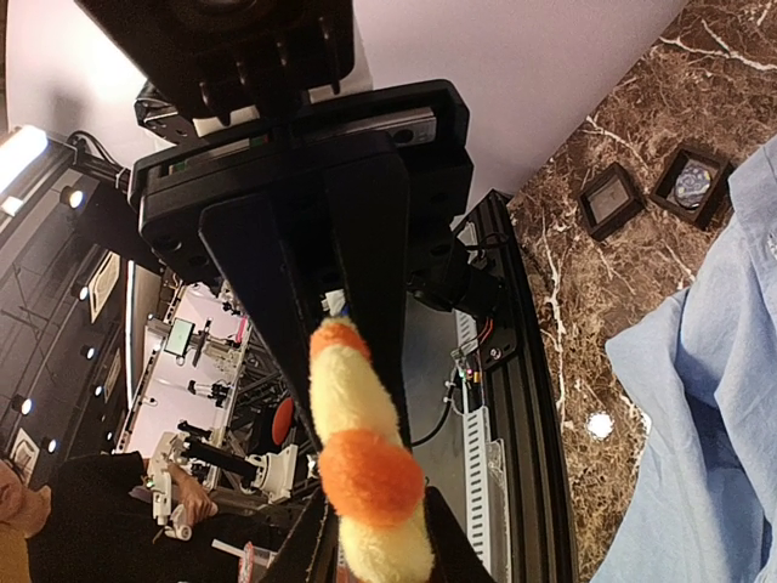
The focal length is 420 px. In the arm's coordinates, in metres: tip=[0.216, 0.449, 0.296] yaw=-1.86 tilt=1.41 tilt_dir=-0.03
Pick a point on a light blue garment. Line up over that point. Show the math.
Light blue garment: at (697, 363)
Spot straight below the gripper: (689, 523)
Offset right in the image ~ 0.047 m
Offset up in the image ~ 0.086 m
Image right, in the arm's axes = (cos(yaw), sin(yaw)) = (cos(-1.86), sin(-1.86)) = (-0.285, -0.958)
Image up, in the arm's axes = (-sin(yaw), cos(yaw)) = (0.958, -0.285)
Move = offset right * image right + offset up * image up = 0.047 * (-0.285, -0.958) + 0.086 * (0.958, -0.285) = (0.069, -0.070) m
Goal = tip + move = (0.216, 0.449) + (0.069, -0.070) = (0.285, 0.379) m
Length of the move = sqrt(0.069**2 + (-0.070)**2) = 0.098 m
Already lined up (within 0.02 m)? 0.098 >= 0.02, so no
